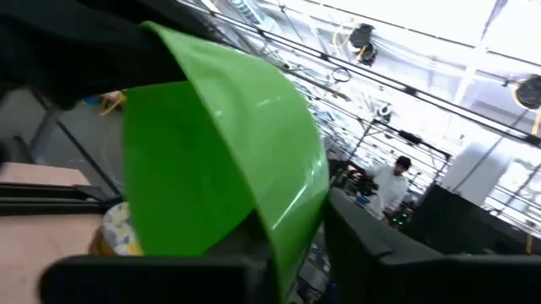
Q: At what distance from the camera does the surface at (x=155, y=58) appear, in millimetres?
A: 117 millimetres
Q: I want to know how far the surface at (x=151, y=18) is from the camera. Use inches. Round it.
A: 4 inches
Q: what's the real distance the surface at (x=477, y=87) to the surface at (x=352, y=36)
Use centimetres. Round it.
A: 169 centimetres
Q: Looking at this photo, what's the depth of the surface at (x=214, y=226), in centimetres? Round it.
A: 15 centimetres
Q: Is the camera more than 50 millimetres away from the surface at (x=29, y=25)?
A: yes
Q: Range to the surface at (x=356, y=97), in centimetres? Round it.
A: 426 centimetres
